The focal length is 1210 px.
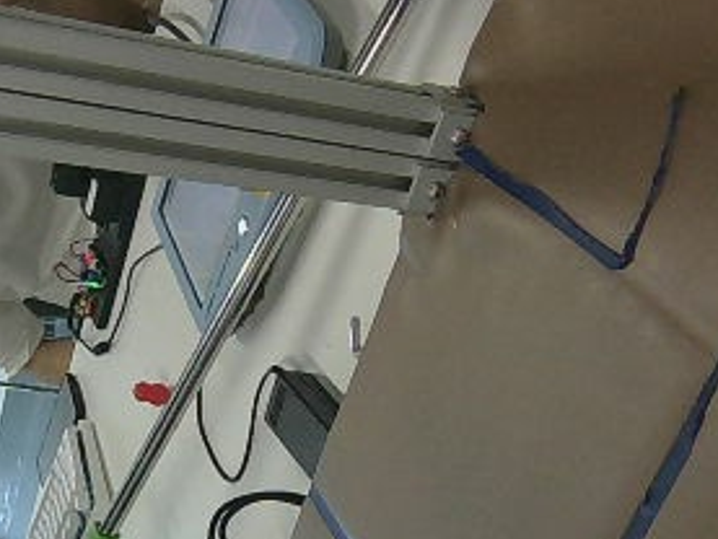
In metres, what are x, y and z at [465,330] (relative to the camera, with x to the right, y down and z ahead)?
(0.055, 0.032, 0.647)

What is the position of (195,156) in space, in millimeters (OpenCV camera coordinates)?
(-79, -55, 586)

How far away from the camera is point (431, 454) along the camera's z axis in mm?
662

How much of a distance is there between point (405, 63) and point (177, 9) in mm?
458

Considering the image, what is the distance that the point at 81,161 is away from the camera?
563 millimetres

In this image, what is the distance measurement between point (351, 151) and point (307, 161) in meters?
0.024

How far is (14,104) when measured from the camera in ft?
1.755

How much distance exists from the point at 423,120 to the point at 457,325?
0.109 metres

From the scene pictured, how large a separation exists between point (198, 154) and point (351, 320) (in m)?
0.322

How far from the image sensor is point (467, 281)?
0.651m

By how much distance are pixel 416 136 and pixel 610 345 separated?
156mm

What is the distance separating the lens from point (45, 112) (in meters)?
0.542

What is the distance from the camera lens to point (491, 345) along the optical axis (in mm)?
628

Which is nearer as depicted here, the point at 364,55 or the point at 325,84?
the point at 325,84

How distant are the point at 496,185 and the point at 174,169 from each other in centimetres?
16.7

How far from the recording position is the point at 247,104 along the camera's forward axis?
1.934ft

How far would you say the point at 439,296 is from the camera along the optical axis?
0.670m

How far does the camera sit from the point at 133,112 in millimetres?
563

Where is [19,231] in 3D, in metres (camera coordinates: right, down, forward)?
(-0.468, -0.054, 1.640)
